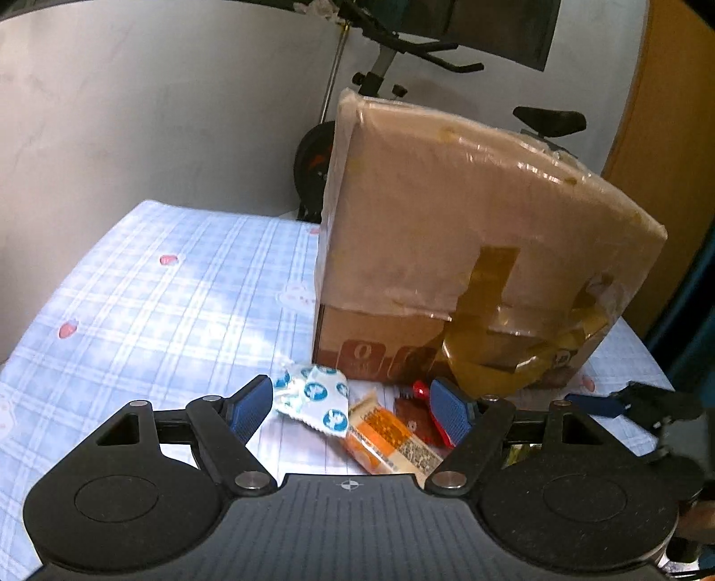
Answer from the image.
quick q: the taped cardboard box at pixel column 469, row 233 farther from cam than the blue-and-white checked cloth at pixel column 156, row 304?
no
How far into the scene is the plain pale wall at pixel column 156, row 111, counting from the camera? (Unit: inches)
Roughly 31.8 in.
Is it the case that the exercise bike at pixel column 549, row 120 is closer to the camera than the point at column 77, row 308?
no
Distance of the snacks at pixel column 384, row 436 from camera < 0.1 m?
no
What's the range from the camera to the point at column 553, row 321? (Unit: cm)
I'd say 24.1 cm.
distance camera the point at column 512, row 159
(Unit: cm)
The camera is 16.0 cm from the point at column 512, row 159.
